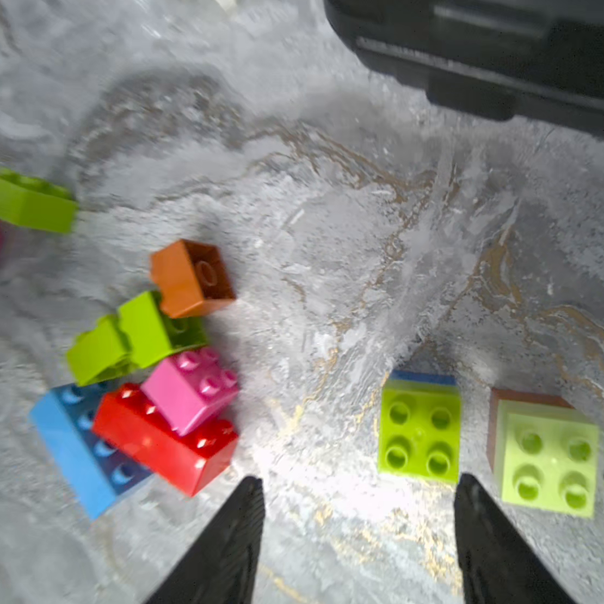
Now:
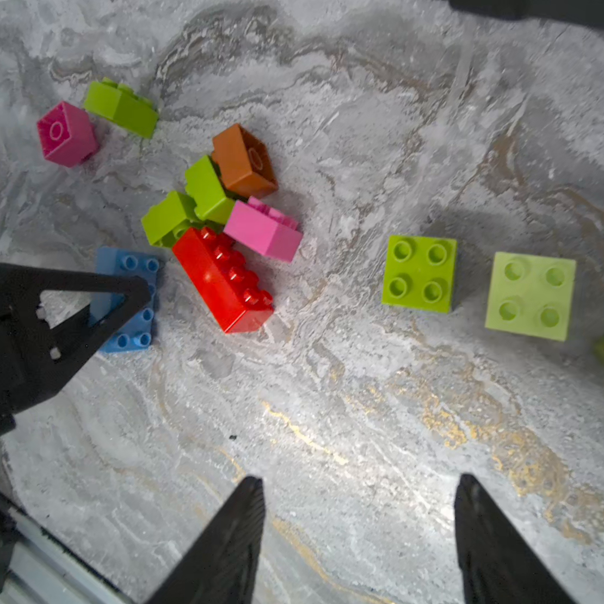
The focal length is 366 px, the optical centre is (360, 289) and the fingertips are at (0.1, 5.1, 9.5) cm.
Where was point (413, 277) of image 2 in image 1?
[413, 442]
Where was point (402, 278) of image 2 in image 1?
[401, 444]
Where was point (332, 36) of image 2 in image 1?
[290, 118]
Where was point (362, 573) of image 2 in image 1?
out of view
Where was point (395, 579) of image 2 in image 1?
out of view
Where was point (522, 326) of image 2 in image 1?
[545, 504]
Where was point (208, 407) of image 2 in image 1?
[170, 559]
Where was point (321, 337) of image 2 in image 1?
[302, 474]
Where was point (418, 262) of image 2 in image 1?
[418, 424]
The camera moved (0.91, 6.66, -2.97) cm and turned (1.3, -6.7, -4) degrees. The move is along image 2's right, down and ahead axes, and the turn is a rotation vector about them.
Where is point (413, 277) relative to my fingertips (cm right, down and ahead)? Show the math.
Match in image 1: (413, 442)
Lens distortion: small
Without the rotation = (413, 442) rotated by (-1.3, 6.7, 4) degrees = (447, 460)
Shift in y = 460 - 277 = 183 px
Pixels from centre = 460 - 289 = 171 px
Depth = (focal length · move down - pixels from centre · move ahead) / shift = (366 · 6.66 - 171 · (-2.97)) / 183 = (2437.56 - (-507.87)) / 183 = 2945.43 / 183 = 16.1 cm
Right of the camera = (x - centre x) · depth / focal length = (413 - 360) · 16.1 / 366 = 2.3 cm
Down from the camera = (y - centre y) · depth / focal length = (277 - 289) · 16.1 / 366 = -0.5 cm
From the fingertips = (right, down, depth) - fingertips = (2.3, -0.5, 16.1) - (0.1, 5.1, 9.5) = (2.2, -5.6, 6.6) cm
Between the fingers? no
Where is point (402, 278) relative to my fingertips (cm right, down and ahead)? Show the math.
Match in image 1: (401, 444)
Lens distortion: small
Without the rotation = (401, 444) rotated by (-1.3, 6.7, 4) degrees = (434, 461)
Shift in y = 461 - 278 = 183 px
Pixels from centre = 461 - 289 = 172 px
Depth = (focal length · move down - pixels from centre · move ahead) / shift = (366 · 6.66 - 172 · (-2.97)) / 183 = (2437.56 - (-510.84)) / 183 = 2948.4 / 183 = 16.1 cm
Right of the camera = (x - centre x) · depth / focal length = (402 - 360) · 16.1 / 366 = 1.8 cm
Down from the camera = (y - centre y) · depth / focal length = (278 - 289) · 16.1 / 366 = -0.5 cm
From the fingertips = (right, down, depth) - fingertips = (1.8, -0.5, 16.1) - (0.1, 5.1, 9.5) = (1.7, -5.6, 6.6) cm
Between the fingers? no
